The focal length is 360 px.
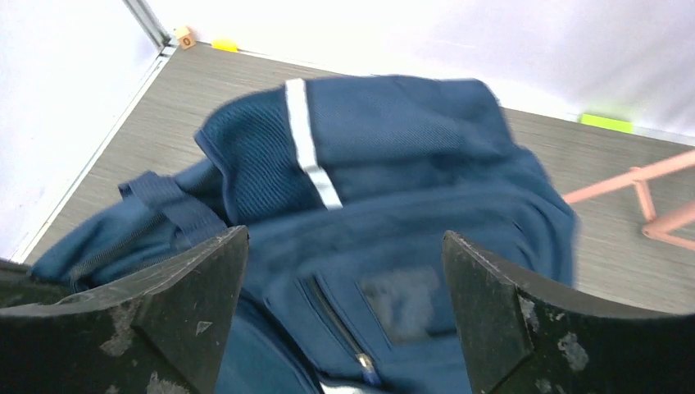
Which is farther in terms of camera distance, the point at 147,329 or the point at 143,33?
the point at 143,33

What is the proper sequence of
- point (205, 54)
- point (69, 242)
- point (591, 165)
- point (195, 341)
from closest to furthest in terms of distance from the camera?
point (195, 341)
point (69, 242)
point (591, 165)
point (205, 54)

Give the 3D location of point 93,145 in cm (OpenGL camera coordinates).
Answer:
(-48.7, 10.0, -66.6)

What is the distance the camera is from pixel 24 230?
60.7 cm

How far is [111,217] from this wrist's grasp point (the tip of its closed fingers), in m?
0.178

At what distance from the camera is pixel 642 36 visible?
0.460 metres

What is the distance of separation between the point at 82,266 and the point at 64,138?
570 millimetres

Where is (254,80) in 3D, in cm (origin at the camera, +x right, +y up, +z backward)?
(-18.7, 23.0, -69.4)

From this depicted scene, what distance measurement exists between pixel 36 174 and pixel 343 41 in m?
0.605

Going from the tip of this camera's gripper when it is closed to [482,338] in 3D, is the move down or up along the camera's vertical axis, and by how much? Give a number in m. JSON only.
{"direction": "down", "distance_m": 0.025}

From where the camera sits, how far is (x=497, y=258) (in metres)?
0.109

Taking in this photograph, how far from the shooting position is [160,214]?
23.2 centimetres

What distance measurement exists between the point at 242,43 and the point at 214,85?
4.48 inches

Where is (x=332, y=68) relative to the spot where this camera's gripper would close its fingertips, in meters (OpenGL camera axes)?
(-0.030, 0.268, -0.538)

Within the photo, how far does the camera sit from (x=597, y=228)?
0.508m

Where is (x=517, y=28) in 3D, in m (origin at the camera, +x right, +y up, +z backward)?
(0.243, 0.245, -0.507)

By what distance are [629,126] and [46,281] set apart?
768 mm

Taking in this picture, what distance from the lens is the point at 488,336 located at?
0.332 ft

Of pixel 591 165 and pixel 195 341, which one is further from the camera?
pixel 591 165

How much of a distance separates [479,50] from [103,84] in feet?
2.361

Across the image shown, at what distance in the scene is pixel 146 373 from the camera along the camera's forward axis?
0.255ft

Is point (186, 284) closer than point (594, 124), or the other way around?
point (186, 284)

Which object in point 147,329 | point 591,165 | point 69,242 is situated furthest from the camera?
point 591,165

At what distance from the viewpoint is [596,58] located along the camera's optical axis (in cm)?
50.7

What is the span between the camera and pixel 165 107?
0.688m

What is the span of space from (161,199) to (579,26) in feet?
1.809

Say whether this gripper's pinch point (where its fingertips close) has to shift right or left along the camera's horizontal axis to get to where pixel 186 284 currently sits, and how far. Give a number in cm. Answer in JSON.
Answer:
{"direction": "left", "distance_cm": 4.1}
